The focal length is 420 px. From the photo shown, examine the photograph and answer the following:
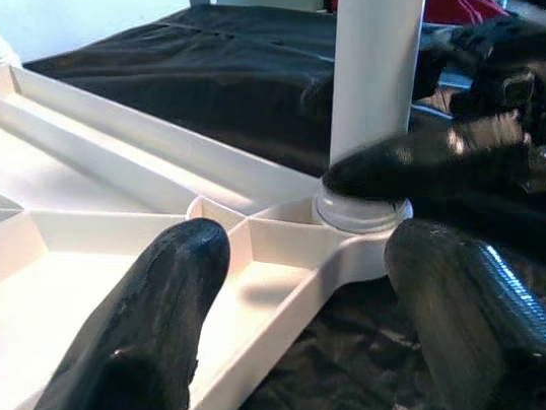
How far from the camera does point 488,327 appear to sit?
0.207 ft

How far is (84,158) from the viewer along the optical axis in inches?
12.69

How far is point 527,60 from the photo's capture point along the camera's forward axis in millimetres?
170

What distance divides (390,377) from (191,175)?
200 mm

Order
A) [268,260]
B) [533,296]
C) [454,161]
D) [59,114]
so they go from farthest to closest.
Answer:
1. [59,114]
2. [268,260]
3. [454,161]
4. [533,296]

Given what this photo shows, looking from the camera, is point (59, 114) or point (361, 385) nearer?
point (361, 385)

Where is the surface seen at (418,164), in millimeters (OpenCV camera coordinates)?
(62, -17, 177)

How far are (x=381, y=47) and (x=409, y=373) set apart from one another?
15.2 cm

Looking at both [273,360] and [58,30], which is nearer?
[273,360]

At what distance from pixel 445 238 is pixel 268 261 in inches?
6.07

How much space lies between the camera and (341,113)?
208mm

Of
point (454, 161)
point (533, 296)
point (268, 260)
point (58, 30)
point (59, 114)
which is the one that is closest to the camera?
point (533, 296)

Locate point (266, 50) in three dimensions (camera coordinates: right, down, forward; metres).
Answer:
(-0.010, -0.211, 0.561)

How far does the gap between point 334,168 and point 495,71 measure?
0.081 metres

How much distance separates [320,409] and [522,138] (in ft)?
0.477

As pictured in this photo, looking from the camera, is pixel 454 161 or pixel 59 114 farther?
pixel 59 114

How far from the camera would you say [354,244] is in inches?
8.37

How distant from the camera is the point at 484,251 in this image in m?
0.073

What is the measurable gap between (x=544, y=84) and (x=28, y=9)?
25.19 inches

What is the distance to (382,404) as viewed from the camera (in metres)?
0.188

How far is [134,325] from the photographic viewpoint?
0.062 m

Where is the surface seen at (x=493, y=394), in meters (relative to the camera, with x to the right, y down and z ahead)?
(0.033, 0.028, 0.062)

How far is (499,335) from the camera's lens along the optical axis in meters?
0.061
